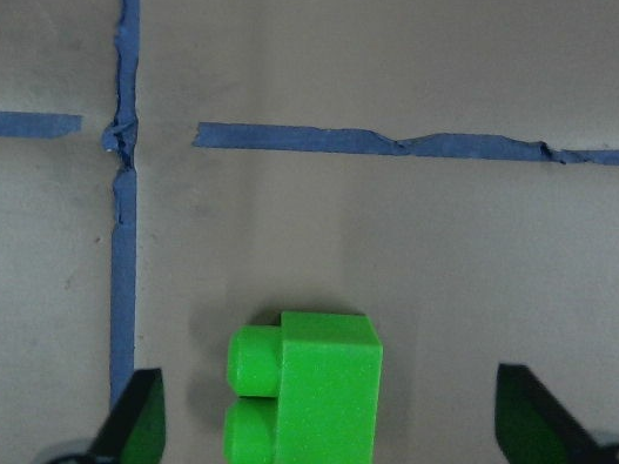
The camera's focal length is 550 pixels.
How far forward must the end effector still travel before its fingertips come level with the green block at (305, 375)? The green block at (305, 375): 4.0 centimetres.
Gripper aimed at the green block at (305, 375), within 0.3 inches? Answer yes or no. No.
